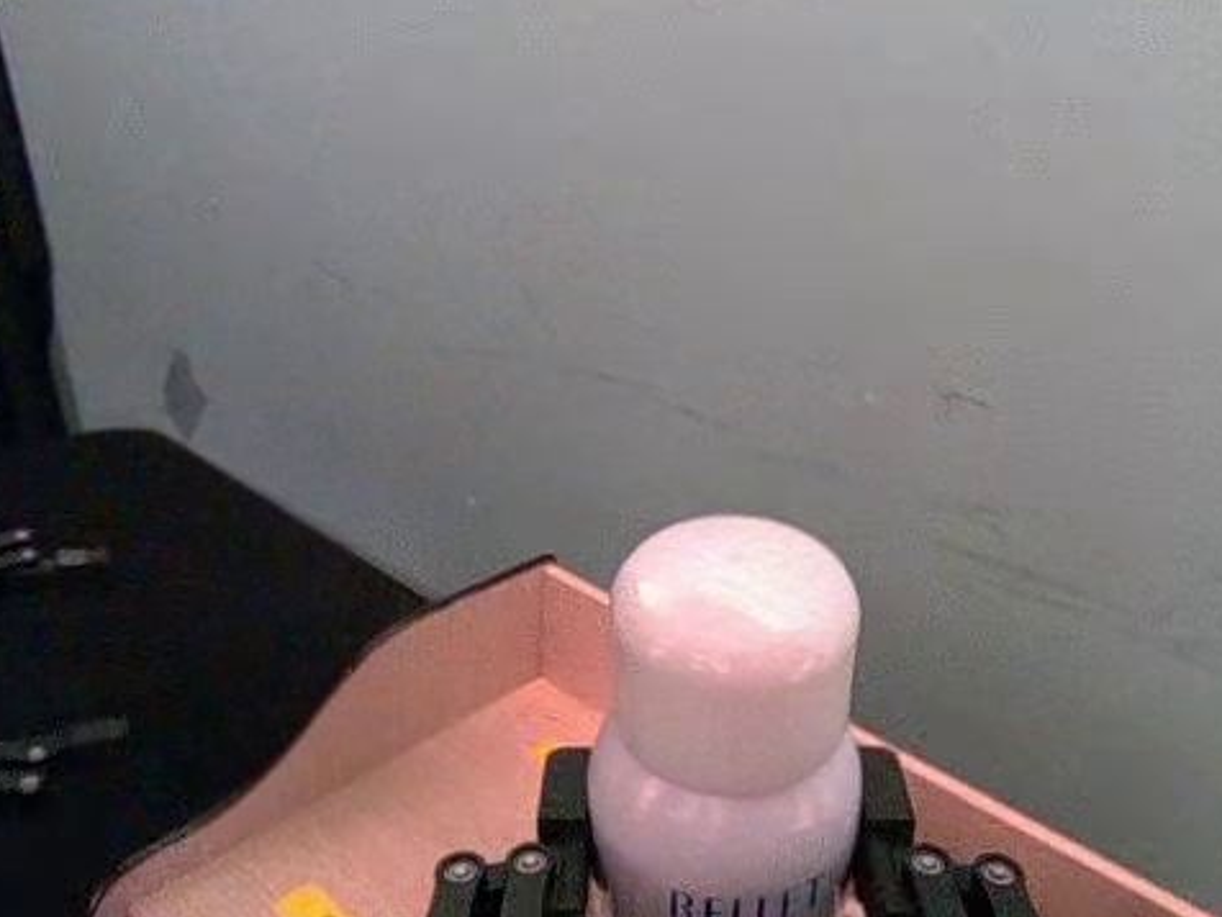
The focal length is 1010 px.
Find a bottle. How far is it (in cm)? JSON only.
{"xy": [722, 769], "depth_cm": 13.0}
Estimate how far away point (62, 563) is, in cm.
37.4
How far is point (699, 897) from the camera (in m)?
0.136
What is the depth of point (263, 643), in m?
0.574
